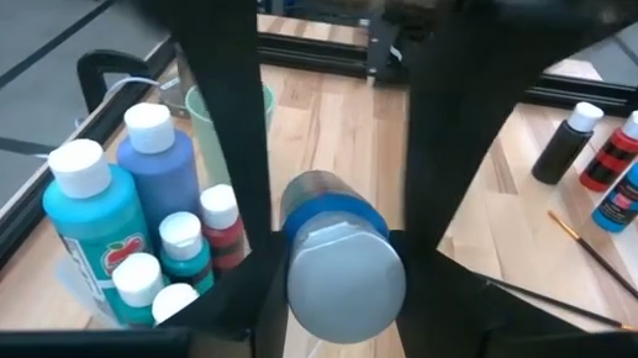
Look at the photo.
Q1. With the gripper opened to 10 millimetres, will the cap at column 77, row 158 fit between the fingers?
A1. No

